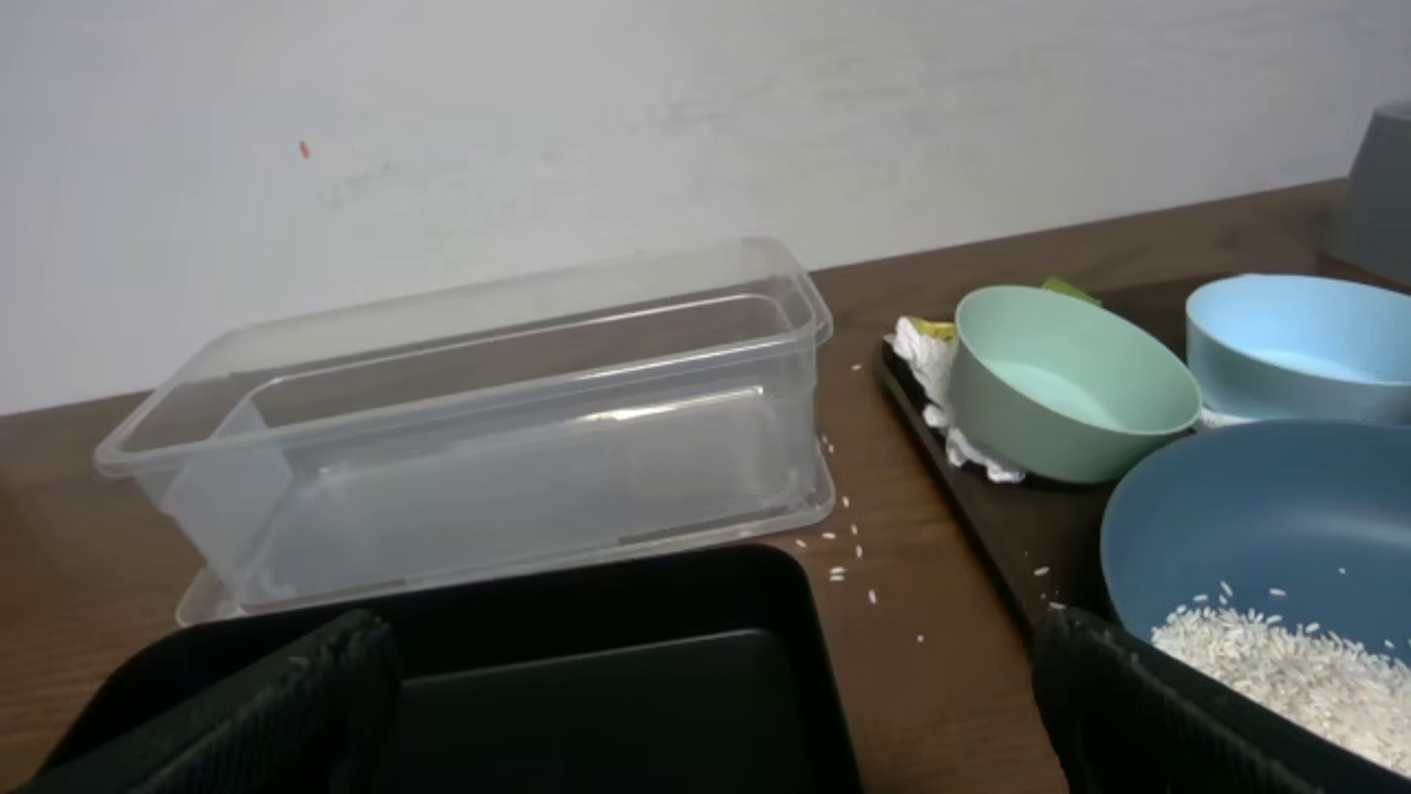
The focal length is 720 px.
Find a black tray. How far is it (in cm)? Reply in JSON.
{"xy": [629, 676], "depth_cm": 28.4}
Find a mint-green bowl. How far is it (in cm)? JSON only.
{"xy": [1074, 393], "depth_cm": 39.2}
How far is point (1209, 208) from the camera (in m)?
0.629
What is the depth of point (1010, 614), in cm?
29.0
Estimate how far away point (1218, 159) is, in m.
0.625
